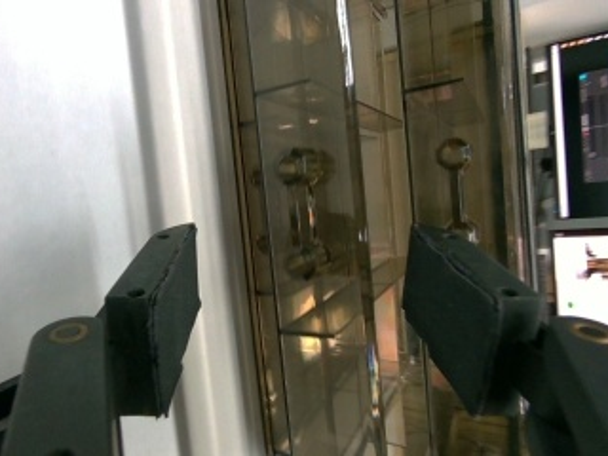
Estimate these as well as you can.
Estimate the distance that separates the spot at (59, 223) and the spot at (588, 356). (Unit: cm) Just the number. 11.5
Estimate the distance that separates the spot at (512, 232) and the spot at (426, 116). (Unit: cm) Just the number. 4.4
Estimate the distance that separates the spot at (369, 164) and the spot at (139, 145). (Unit: cm) Just the number. 7.6
